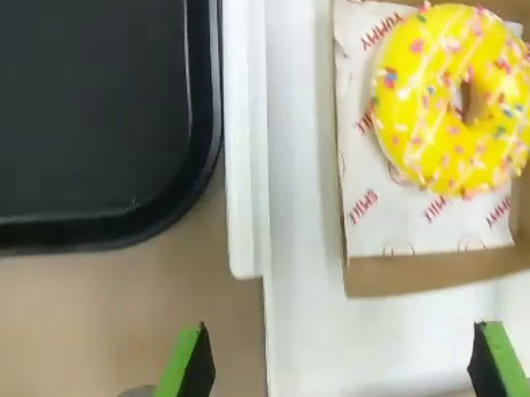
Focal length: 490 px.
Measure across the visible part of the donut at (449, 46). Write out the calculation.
Real span ≈ 8.9 cm
Edge pixels: (456, 4), (456, 194)
Span in the image = 194 - 4 = 190 px
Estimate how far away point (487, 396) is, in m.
0.110
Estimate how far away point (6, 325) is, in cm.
21.0
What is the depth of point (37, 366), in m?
0.217
